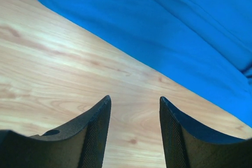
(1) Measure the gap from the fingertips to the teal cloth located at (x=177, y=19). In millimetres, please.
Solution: 169
